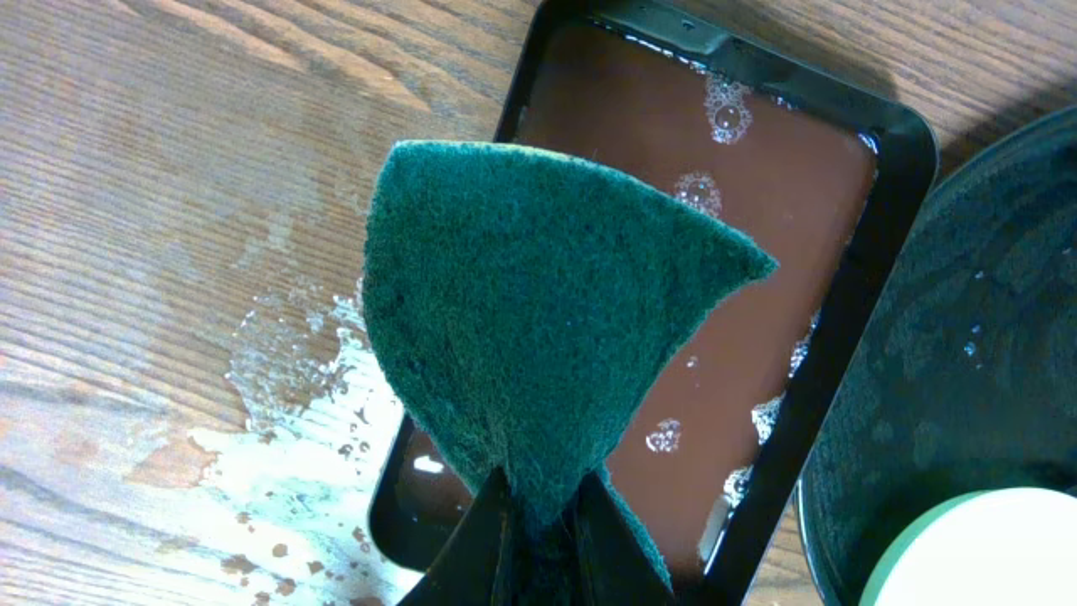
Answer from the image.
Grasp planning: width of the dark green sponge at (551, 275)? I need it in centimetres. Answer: 6.0 cm.
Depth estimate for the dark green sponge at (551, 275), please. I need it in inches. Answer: 3.5 in.
